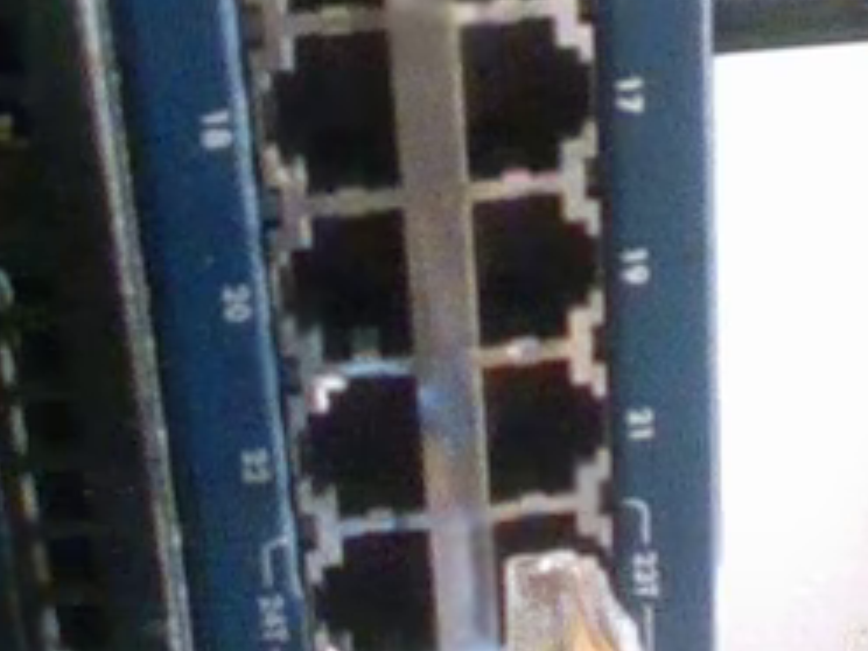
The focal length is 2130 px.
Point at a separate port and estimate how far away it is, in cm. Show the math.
Pixel: (523, 78)
Edge pixels: (524, 22), (531, 169)
Span in the image = √((531 - 524)² + (169 - 22)²) = 147 px
Real span ≈ 1.2 cm
Depth = focal length × real span / span in the image = 2130 × 1.2 / 147 = 17.4 cm
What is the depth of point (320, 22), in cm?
15.8
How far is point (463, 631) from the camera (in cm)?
18.1
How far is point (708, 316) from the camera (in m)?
0.174
